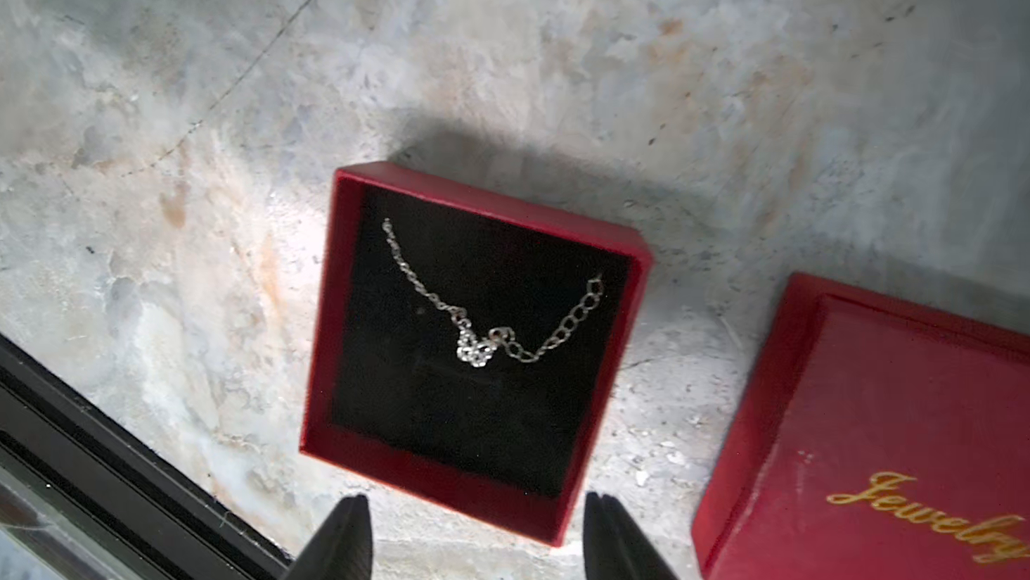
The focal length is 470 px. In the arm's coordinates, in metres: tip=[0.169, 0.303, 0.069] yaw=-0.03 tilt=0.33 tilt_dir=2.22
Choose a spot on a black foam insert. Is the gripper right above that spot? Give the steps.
Black foam insert: pixel (495, 419)
Where the gripper would land: (511, 382)
Offset right in the picture ≈ -0.005 m
Offset up in the picture ≈ -0.013 m
Picture right, in the arm's axes = (cos(yaw), sin(yaw)) = (cos(-0.03), sin(-0.03)) = (1.000, -0.030)
Picture up, in the arm's axes = (-sin(yaw), cos(yaw)) = (0.030, 1.000)
Move = offset right × picture right + offset up × picture up = -0.005 × (1.000, -0.030) + (-0.013) × (0.030, 1.000) = (-0.005, -0.013) m
Goal = tip + move = (0.169, 0.303) + (-0.005, -0.013) = (0.164, 0.290) m
Length of the move = √((-0.005)² + (-0.013)²) = 0.014 m
Lined up (within 0.02 m)? 0.014 < 0.02, so yes
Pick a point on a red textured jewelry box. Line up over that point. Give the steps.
Red textured jewelry box: pixel (912, 518)
Where the gripper would land: (511, 382)
Offset right in the picture ≈ 0.104 m
Offset up in the picture ≈ -0.015 m
Picture right, in the arm's axes = (cos(yaw), sin(yaw)) = (cos(-0.03), sin(-0.03)) = (1.000, -0.030)
Picture up, in the arm's axes = (-sin(yaw), cos(yaw)) = (0.030, 1.000)
Move = offset right × picture right + offset up × picture up = 0.104 × (1.000, -0.030) + (-0.015) × (0.030, 1.000) = (0.104, -0.018) m
Goal = tip + move = (0.169, 0.303) + (0.104, -0.018) = (0.273, 0.285) m
Length of the move = √(0.104² + (-0.018)²) = 0.106 m
Already lined up (within 0.02 m)? 0.106 ≥ 0.02, so no
